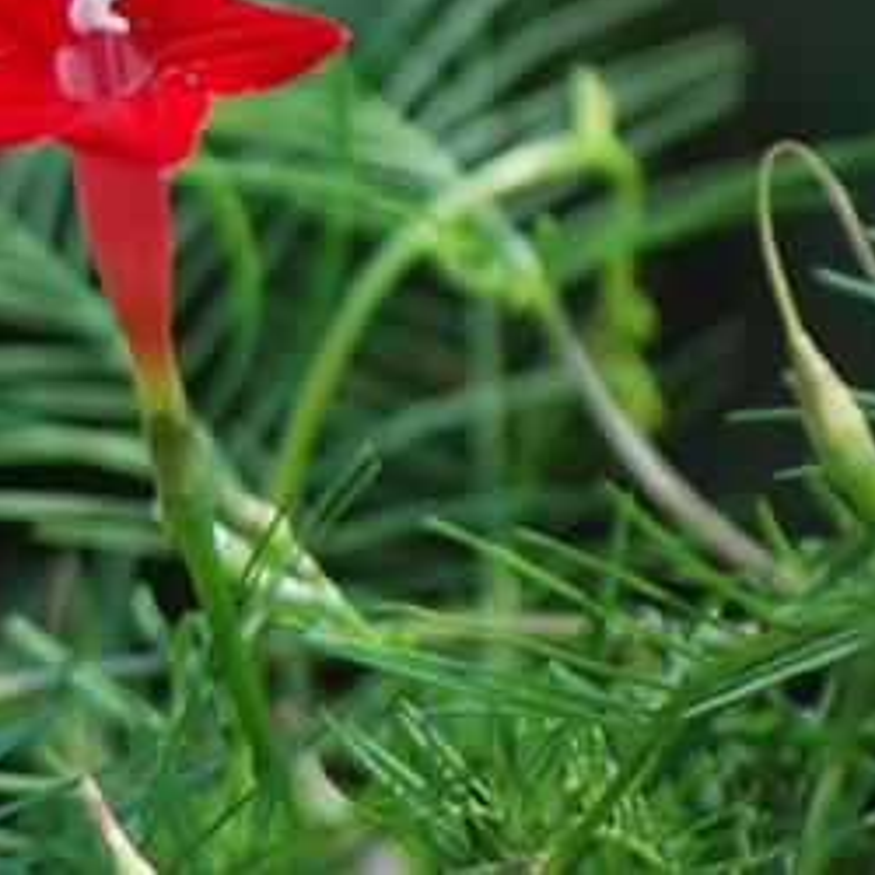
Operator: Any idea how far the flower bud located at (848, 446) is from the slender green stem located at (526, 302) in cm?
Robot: 5.7
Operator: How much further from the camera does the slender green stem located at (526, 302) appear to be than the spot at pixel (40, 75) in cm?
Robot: 4.0
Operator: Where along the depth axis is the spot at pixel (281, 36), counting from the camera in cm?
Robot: 21.9
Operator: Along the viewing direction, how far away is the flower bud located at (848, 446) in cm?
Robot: 20.6
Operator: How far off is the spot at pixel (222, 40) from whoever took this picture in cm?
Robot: 22.2
